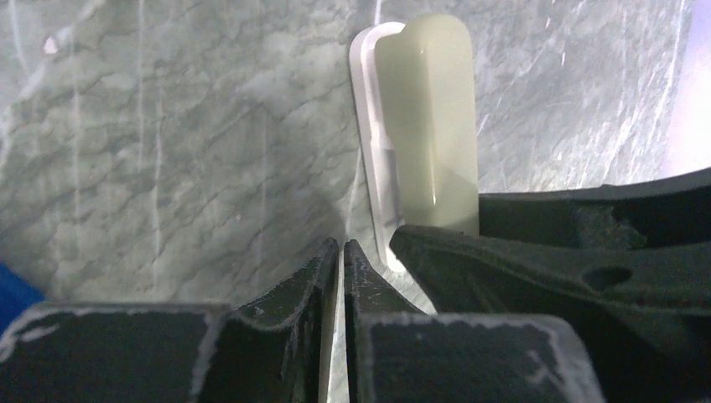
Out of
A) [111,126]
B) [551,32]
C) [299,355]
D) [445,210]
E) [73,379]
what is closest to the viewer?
[73,379]

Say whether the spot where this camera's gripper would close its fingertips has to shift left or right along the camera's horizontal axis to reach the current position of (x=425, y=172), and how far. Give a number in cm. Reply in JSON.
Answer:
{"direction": "right", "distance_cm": 3.1}

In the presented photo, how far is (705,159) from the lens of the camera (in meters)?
0.442

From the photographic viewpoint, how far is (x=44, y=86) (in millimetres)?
88

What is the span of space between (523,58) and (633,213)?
0.129 metres

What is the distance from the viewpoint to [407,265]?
0.137m

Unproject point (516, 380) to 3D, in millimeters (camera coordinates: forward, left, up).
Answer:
(31, -14, -15)

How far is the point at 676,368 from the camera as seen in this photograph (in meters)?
0.066

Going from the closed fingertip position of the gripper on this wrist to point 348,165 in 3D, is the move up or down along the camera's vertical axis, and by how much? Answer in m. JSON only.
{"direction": "up", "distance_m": 0.033}

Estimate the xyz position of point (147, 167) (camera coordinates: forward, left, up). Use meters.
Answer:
(0.105, 0.060, 0.011)

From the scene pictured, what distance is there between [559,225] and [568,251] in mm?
39

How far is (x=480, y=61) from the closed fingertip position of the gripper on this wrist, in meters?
0.118

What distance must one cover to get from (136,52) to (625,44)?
33.9cm

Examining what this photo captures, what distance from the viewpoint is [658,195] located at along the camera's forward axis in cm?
10.2

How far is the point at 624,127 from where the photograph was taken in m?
0.324

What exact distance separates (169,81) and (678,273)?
0.424ft

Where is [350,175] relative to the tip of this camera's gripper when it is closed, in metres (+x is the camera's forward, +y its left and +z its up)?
(0.002, -0.005, 0.029)

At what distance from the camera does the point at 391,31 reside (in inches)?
5.46

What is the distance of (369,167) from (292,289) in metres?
0.074

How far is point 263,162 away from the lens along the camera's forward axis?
12.6 centimetres

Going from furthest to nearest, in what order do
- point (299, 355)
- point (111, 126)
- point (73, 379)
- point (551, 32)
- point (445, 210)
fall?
point (551, 32) → point (445, 210) → point (111, 126) → point (299, 355) → point (73, 379)

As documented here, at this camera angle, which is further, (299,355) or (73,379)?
(299,355)

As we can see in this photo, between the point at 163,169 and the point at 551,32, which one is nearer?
the point at 163,169

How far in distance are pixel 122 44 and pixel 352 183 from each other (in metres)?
0.090

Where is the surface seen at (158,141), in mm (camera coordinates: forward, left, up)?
(105, 58, 18)

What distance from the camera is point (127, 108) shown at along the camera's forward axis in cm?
9.9
